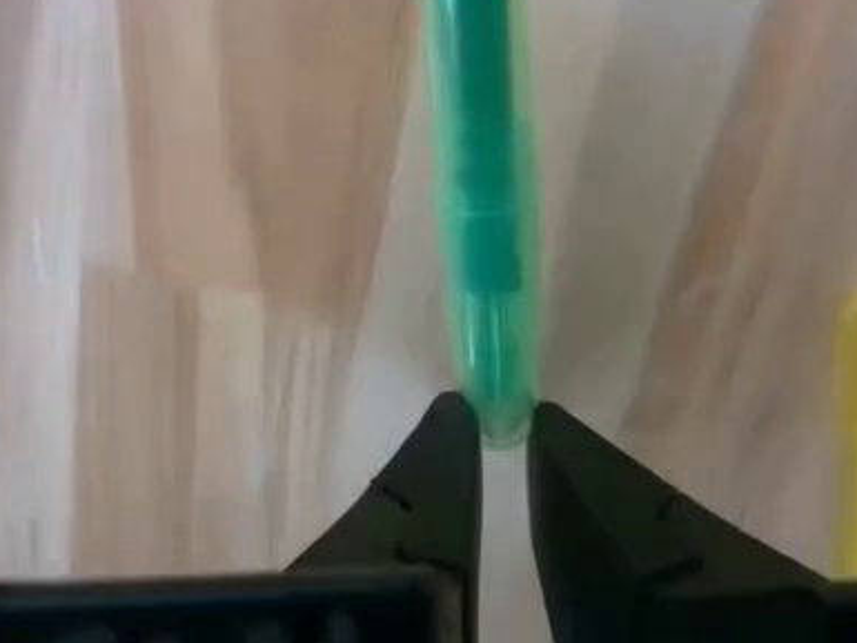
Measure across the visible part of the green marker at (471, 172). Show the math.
True size ≈ 1.4 cm
Endpoints: (435, 175), (535, 169)
Apparent size = √((535 - 435)² + (175 - 169)²) = 100 px
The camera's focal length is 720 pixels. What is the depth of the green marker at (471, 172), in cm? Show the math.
Depth = focal length · true size / apparent size = 720 · 1.4 / 100 = 10.1 cm
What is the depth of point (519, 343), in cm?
11.1
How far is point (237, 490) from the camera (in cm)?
12.4
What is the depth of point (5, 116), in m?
0.101
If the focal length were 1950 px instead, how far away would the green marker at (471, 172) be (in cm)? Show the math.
Depth = focal length · true size / apparent size = 1950 · 1.4 / 100 = 27.3 cm
